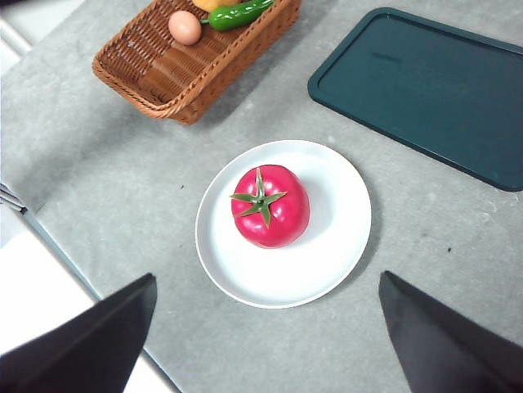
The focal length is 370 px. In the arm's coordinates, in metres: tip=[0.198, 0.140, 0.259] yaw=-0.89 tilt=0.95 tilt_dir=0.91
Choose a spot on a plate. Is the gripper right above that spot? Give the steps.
Plate: pixel (336, 246)
Spot straight below the gripper: (350, 367)
Error right in the picture ≈ -0.001 m
Error up in the picture ≈ 0.107 m
Picture right, in the arm's axes = (cos(yaw), sin(yaw)) = (cos(-0.89), sin(-0.89)) = (0.629, -0.777)
Picture up, in the arm's axes = (-sin(yaw), cos(yaw)) = (0.777, 0.629)
Move = error right * picture right + error up * picture up = -0.001 * (0.629, -0.777) + 0.107 * (0.777, 0.629) = (0.083, 0.068) m
Goal = tip + move = (0.198, 0.140) + (0.083, 0.068) = (0.281, 0.208) m
Length of the move = sqrt(0.083^2 + 0.068^2) = 0.107 m
Lined up (within 0.02 m)? 0.107 >= 0.02, so no
